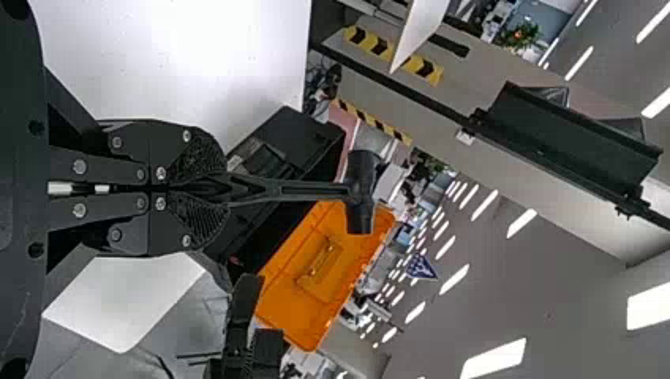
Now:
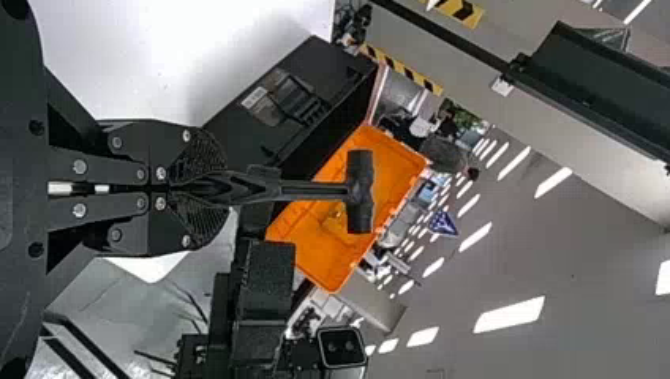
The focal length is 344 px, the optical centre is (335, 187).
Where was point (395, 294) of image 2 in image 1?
[379, 343]
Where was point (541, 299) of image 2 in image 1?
[522, 341]
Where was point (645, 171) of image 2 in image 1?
[600, 211]
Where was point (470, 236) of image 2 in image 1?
[449, 278]
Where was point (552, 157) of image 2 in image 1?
[517, 199]
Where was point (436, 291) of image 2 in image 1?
[420, 337]
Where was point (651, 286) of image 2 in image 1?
[622, 321]
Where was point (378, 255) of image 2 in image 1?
[358, 303]
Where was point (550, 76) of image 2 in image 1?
[506, 129]
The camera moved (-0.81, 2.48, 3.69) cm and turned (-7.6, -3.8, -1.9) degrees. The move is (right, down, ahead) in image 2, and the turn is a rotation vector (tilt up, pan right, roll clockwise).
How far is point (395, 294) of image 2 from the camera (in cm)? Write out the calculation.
In image 1: (379, 343)
Lens distortion: small
Corrected for the turn = (379, 343) rotated by (7.6, 3.8, 1.9) degrees = (395, 294)
Disparity in x = 395 - 395 = 0 px, too small to triangulate
Depth by eye: about 944.0 cm
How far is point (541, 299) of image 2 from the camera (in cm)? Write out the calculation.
In image 1: (522, 341)
Lens distortion: small
Corrected for the turn = (522, 341) rotated by (7.6, 3.8, 1.9) degrees = (538, 300)
Disparity in x = 538 - 541 = -3 px, too small to triangulate
Depth by eye: about 345.0 cm
